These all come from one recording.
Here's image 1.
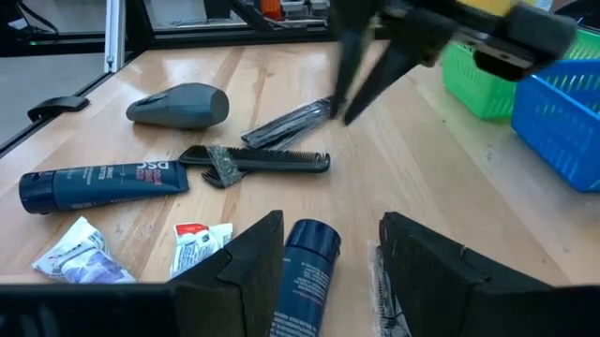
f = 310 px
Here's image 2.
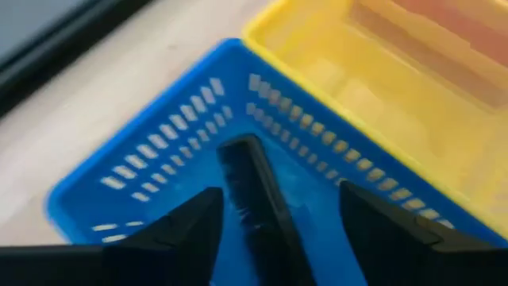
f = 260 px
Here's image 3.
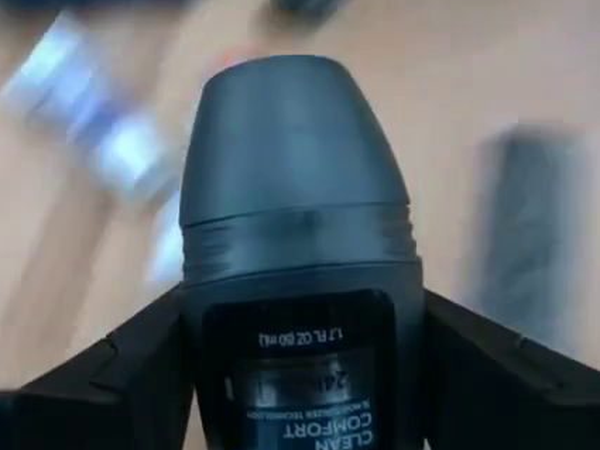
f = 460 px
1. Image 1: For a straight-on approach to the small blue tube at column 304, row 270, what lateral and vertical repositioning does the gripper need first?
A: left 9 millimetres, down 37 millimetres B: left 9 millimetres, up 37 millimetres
A
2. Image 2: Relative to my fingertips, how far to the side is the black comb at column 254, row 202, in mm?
Left 11 millimetres
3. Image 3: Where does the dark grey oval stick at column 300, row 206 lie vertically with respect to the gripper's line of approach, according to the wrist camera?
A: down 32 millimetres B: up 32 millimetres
B
